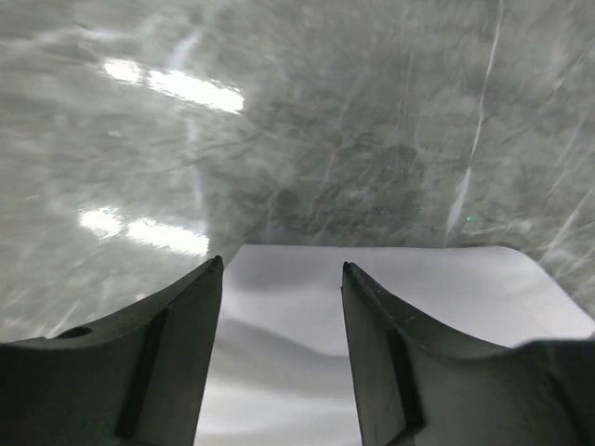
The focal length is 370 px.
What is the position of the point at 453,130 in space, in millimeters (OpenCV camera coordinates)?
(73, -44, 168)

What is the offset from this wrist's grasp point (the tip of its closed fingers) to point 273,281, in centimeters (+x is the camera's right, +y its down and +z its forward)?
(-0.5, 1.1, 3.6)

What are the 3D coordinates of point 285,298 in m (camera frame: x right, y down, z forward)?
(-0.005, 0.038, 0.189)

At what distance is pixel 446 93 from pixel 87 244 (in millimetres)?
182

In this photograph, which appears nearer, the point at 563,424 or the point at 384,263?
the point at 563,424

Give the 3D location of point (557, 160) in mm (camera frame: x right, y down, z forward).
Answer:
(127, -32, 175)

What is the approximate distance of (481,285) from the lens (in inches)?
7.63

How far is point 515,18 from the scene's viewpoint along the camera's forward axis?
0.506 ft

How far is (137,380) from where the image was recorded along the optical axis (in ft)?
0.236

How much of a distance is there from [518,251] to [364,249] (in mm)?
82

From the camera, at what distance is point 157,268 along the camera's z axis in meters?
0.180

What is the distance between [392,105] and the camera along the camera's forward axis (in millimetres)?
163

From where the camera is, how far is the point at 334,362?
20.3 centimetres

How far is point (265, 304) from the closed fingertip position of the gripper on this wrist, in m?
0.047

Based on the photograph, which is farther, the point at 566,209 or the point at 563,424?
the point at 566,209

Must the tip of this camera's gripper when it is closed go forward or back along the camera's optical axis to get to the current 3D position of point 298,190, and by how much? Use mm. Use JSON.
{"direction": "forward", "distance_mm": 23}

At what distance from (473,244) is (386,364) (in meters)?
0.133

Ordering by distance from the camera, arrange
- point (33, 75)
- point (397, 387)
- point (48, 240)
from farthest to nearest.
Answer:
1. point (48, 240)
2. point (33, 75)
3. point (397, 387)

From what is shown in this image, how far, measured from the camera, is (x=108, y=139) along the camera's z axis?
16.0 centimetres

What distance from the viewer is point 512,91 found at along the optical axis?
164 mm

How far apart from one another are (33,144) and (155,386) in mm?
135

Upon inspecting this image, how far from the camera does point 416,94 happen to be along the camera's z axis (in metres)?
0.162

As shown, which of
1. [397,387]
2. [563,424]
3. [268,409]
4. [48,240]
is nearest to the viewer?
[563,424]

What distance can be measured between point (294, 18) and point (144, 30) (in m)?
0.062

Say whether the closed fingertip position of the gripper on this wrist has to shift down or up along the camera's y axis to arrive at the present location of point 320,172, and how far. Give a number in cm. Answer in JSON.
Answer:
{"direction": "up", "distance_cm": 4.2}

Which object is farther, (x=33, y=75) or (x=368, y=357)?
(x=33, y=75)

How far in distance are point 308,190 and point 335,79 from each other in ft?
0.165
